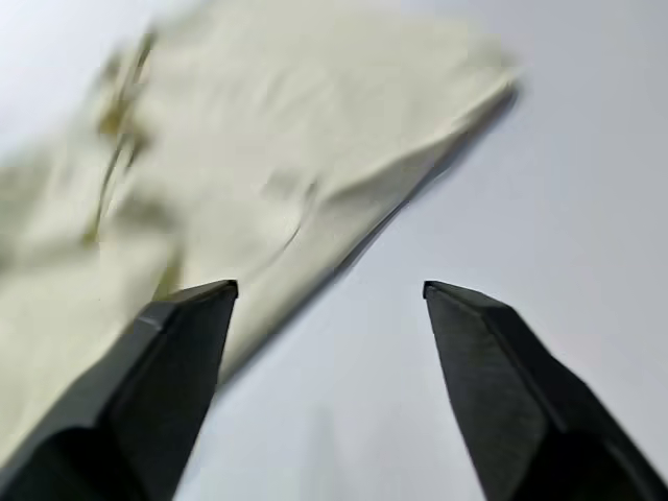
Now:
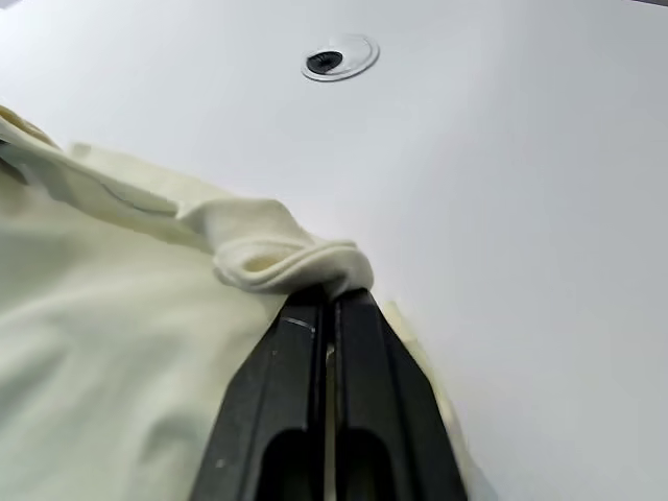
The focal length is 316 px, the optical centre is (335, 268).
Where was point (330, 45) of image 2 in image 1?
out of view
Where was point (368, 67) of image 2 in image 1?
out of view
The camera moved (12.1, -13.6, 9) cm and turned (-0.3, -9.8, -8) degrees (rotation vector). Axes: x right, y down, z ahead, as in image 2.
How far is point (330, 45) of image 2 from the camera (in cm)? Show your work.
Same point in image 1: out of view, so can't triangulate
Depth ≈ 25.6 cm
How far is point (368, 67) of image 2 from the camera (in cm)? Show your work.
Same point in image 1: out of view, so can't triangulate
Depth ≈ 23.4 cm
